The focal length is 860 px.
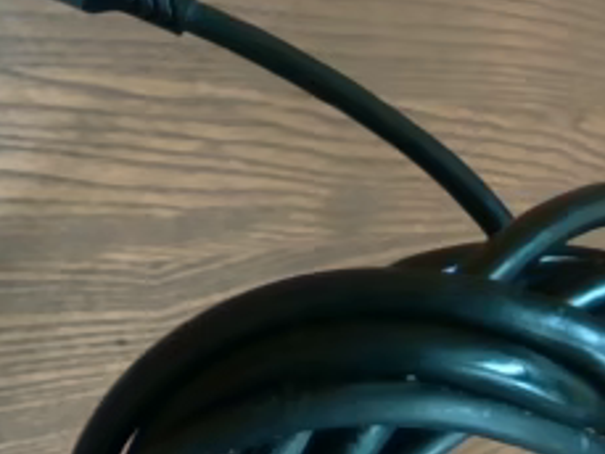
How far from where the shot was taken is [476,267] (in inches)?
3.78

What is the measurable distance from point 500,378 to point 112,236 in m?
0.26

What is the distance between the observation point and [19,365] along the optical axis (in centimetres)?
29.6

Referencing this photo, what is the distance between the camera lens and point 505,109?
1.835 feet

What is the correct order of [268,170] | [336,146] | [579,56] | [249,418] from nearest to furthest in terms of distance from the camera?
[249,418] → [268,170] → [336,146] → [579,56]

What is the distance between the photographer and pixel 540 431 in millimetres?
85

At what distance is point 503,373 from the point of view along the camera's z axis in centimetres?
8.3

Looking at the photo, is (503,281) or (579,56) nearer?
(503,281)

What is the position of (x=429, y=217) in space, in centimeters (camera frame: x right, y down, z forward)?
(7.0, -0.4, 49.4)

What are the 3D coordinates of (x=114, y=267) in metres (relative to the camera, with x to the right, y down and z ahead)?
(-0.073, 0.016, 0.329)

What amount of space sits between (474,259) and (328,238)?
32.9cm

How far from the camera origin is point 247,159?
1.264ft

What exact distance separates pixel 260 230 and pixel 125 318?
84 millimetres

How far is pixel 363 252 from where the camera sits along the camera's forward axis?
0.45 meters

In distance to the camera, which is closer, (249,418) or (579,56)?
(249,418)

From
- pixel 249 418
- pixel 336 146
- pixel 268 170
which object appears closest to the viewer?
pixel 249 418

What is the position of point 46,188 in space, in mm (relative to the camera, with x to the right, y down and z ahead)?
(-93, -14, 308)

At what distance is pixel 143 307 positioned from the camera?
340 millimetres

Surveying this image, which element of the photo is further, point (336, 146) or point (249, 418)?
point (336, 146)

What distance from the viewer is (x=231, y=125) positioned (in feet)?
1.24

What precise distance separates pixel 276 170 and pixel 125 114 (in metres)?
0.09
